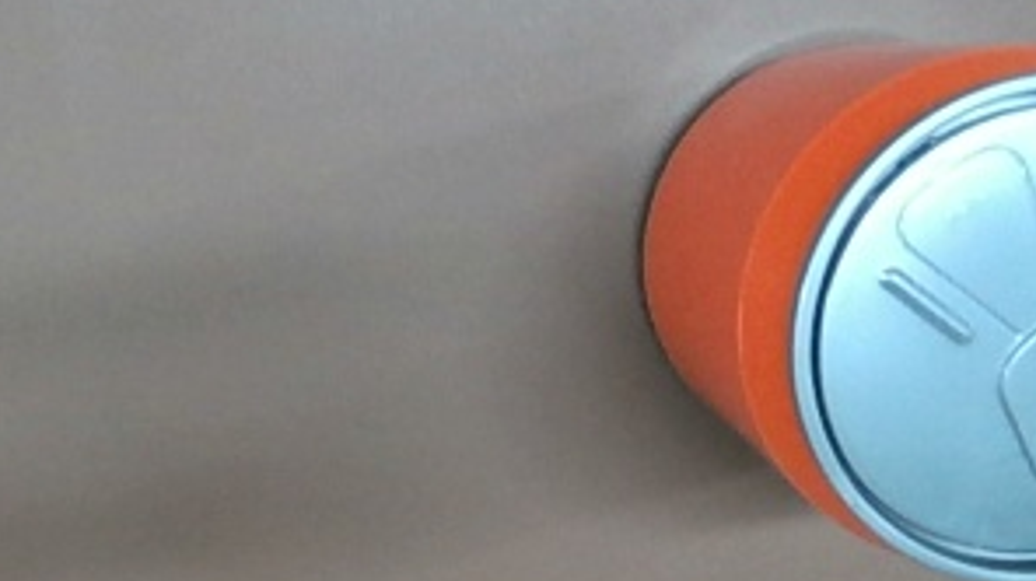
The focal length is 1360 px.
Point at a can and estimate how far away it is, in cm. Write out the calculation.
Pixel: (992, 285)
Endpoints: (980, 47), (980, 579)
Apparent size = 579 - 47 = 532 px
True size ≈ 17.1 cm
Depth = focal length · true size / apparent size = 1360 · 17.1 / 532 = 43.7 cm
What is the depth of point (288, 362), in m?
0.638
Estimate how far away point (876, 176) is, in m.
0.414
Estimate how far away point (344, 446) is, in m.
0.647
